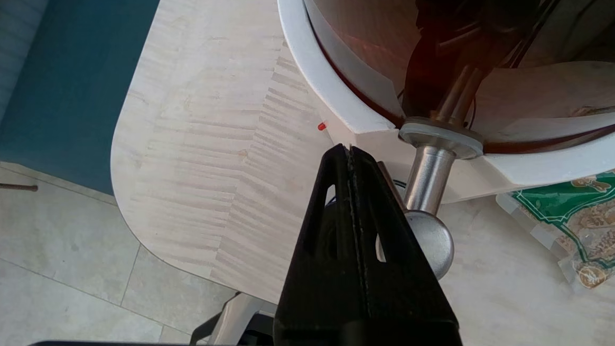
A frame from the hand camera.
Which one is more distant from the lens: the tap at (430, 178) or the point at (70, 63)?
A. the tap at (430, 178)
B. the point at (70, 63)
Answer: B
